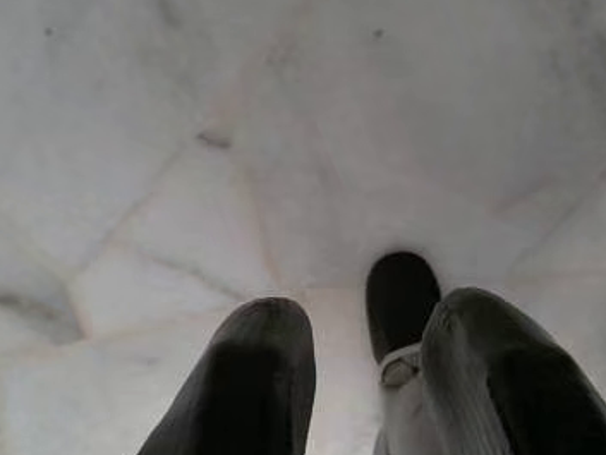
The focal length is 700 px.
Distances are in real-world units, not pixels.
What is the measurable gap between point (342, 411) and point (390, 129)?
26.4cm

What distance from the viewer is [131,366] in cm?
67.0

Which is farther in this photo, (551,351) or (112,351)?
(112,351)

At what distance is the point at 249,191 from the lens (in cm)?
65.9

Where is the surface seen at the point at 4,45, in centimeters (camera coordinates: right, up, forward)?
(-28.4, 17.3, 68.6)

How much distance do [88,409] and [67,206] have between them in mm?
196

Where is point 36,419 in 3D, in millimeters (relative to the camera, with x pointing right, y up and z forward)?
(-260, -188, 679)

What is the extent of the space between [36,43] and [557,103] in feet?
1.599

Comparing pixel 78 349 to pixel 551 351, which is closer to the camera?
pixel 551 351

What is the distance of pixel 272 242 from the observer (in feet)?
2.154

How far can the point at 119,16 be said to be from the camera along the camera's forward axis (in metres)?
0.673

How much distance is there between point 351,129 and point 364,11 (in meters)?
0.107

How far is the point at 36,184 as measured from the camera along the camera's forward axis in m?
0.681

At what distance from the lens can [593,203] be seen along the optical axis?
2.070ft

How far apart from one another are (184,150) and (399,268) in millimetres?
228

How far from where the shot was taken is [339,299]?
650 millimetres

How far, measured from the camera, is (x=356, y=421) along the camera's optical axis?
646mm

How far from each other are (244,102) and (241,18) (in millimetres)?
77

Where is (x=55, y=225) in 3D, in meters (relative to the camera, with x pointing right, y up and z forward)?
(-0.237, 0.001, 0.679)

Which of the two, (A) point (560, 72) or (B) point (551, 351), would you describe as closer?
(B) point (551, 351)

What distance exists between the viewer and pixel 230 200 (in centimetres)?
66.1
